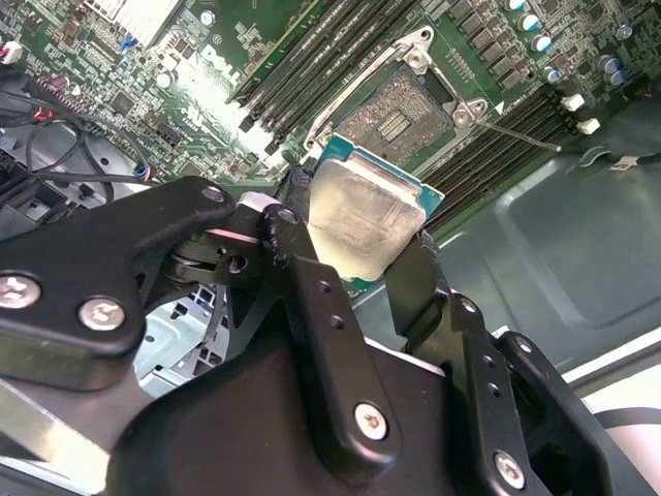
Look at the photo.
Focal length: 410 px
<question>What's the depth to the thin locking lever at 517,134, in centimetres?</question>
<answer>26.1 cm.</answer>
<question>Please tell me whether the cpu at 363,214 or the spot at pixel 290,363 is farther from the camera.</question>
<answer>The cpu at 363,214.</answer>
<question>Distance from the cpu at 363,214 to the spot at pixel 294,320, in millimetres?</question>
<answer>71 mm.</answer>
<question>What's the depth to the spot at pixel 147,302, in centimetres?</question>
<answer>9.1 cm.</answer>
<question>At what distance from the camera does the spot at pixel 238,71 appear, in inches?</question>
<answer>9.7 in.</answer>
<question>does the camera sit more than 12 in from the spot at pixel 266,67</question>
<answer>No.</answer>
